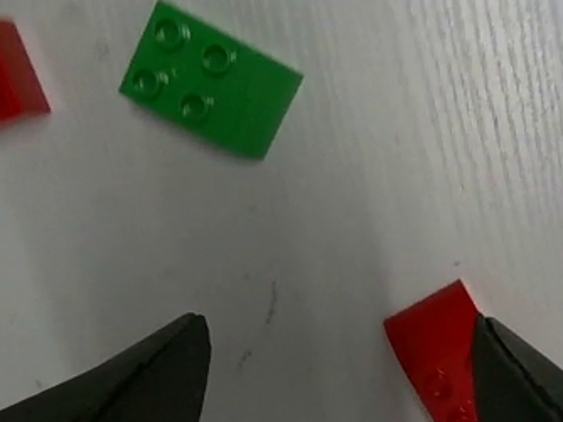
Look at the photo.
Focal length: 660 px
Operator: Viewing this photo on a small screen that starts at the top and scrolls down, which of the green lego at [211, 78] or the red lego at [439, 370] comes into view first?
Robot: the green lego
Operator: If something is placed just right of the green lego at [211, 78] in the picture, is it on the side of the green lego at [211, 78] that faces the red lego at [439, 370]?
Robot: yes
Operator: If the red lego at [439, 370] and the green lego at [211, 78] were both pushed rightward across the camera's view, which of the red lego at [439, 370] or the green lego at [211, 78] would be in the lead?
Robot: the red lego
